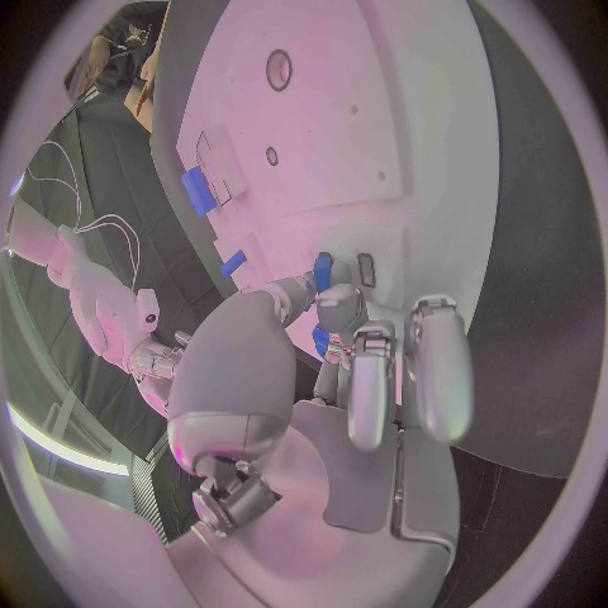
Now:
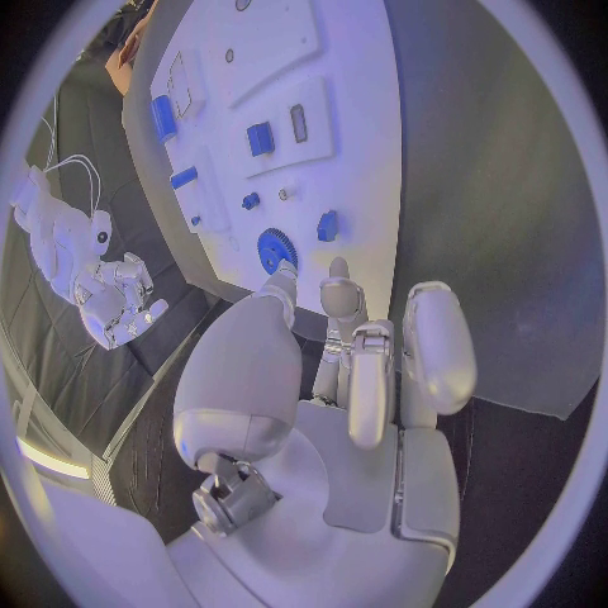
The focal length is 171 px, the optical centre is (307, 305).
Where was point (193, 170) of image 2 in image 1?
[241, 255]
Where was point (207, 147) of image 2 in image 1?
[254, 236]
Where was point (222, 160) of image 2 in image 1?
[273, 255]
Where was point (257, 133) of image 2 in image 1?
[321, 275]
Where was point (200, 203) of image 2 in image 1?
[250, 279]
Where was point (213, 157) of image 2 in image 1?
[262, 247]
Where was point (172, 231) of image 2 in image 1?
[217, 273]
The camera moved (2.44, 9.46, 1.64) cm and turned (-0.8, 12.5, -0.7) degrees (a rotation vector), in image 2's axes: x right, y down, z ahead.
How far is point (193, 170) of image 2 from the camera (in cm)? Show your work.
In image 1: (241, 255)
Lens distortion: too large to triangulate
Estimated depth ≈ 18.5 cm
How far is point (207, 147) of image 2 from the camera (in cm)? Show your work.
In image 1: (254, 236)
Lens distortion: too large to triangulate
Estimated depth ≈ 16.9 cm
